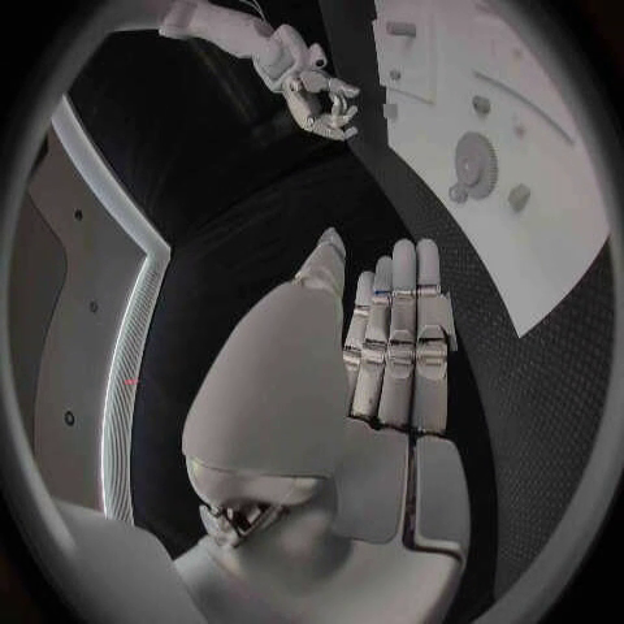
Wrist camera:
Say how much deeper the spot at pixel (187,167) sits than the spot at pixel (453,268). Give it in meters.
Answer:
0.709 metres.
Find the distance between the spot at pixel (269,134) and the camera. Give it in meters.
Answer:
1.028 metres.
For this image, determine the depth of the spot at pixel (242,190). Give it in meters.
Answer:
1.279 metres.
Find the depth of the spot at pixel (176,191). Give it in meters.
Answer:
1.044 metres.
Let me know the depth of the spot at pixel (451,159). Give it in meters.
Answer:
0.169 metres.
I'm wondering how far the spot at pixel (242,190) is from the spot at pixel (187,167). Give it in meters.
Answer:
0.478 metres.
